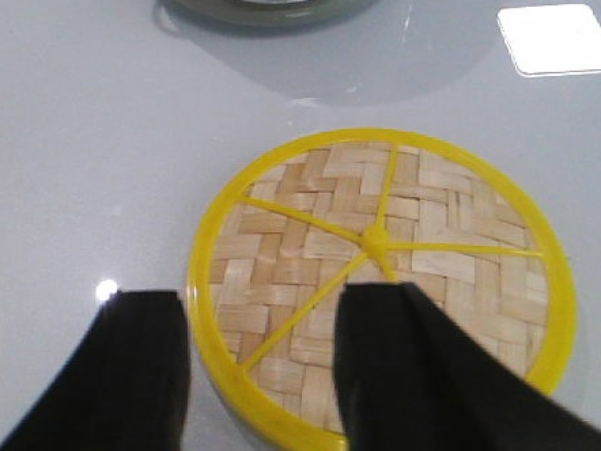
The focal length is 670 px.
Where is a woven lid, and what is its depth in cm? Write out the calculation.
Position in the image: (333, 209)
Opposite edges: (202, 352), (542, 219)
Apparent size = sqrt((542 - 202)**2 + (352 - 219)**2) = 365 px
Real size ~ 21.7 cm
Distance = focal length * real size / apparent size = 670 * 21.7 / 365 = 39.8 cm
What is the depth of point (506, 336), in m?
0.353
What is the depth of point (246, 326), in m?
0.367
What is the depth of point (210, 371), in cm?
35.9
